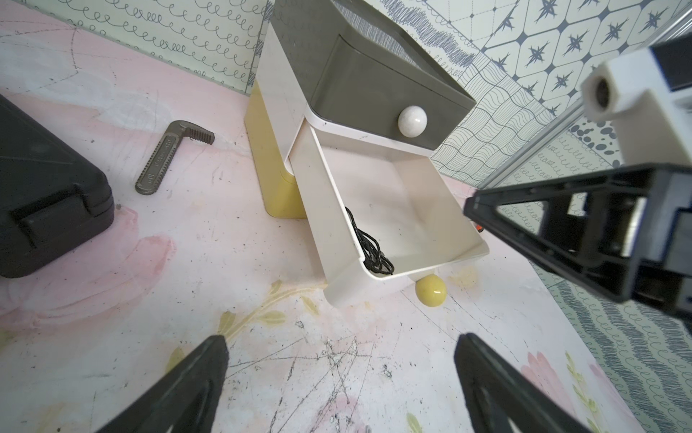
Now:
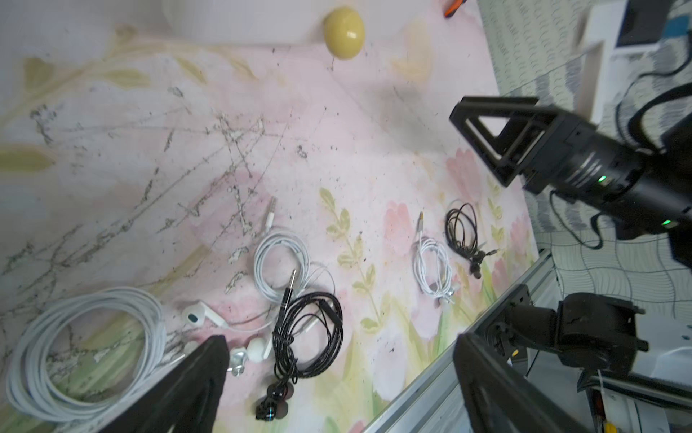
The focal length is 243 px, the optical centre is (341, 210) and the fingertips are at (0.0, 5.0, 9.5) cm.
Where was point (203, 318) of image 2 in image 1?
out of view
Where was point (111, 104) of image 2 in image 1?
[260, 341]
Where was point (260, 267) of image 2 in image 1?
out of view
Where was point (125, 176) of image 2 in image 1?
[259, 408]
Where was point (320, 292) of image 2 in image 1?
out of view
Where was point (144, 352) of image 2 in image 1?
out of view
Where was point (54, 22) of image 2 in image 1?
[241, 285]
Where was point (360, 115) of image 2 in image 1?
[430, 327]
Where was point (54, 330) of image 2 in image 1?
out of view
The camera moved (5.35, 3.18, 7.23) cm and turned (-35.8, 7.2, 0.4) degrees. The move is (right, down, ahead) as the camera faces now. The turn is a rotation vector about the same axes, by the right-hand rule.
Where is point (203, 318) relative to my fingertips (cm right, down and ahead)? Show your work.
In image 1: out of view, so can't triangulate
Depth ~ 17.3 cm
Right of the camera ~ -9.9 cm
Down from the camera ~ 7.2 cm
Offset = (right, down, depth) - fingertips = (-9.9, 7.2, 17.3) - (0.0, 5.0, 9.5) = (-9.9, 2.2, 7.8) cm
Between the fingers? no
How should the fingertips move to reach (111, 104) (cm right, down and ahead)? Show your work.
In image 1: (260, 341)
Lens distortion: small
Without the rotation = (260, 341) rotated by (35.8, -7.2, -0.4) degrees = (236, 181)
Disparity in x = 236 - 111 = 125 px
Pixels from centre = 236 - 341 = -105 px
Depth = (focal length * move right - pixels from centre * move ahead) / disparity = (243 * 5.35 - (-105) * 7.23) / 125 = (1300.05 - (-759.15)) / 125 = 2059.2 / 125 = 16.5 cm
Right of the camera ~ -15.7 cm
Down from the camera ~ -6.8 cm
Offset = (right, down, depth) - fingertips = (-15.7, -6.8, 16.5) - (0.0, 5.0, 9.5) = (-15.7, -11.8, 7.0) cm
Between the fingers? no
